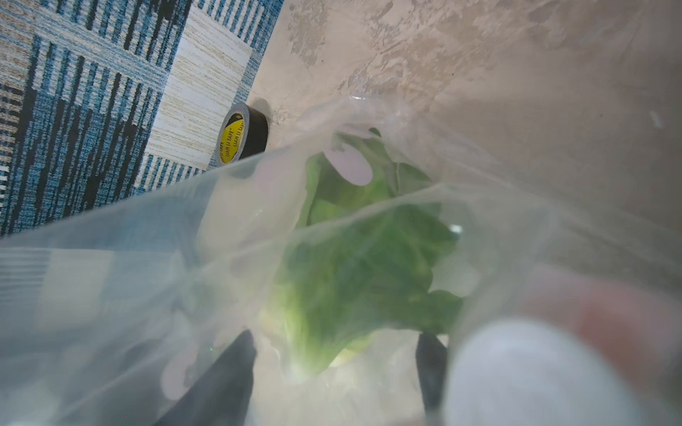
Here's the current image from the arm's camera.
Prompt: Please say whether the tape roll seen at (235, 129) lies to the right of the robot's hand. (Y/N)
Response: N.

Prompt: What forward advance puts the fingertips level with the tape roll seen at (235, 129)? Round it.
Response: ~35 cm.

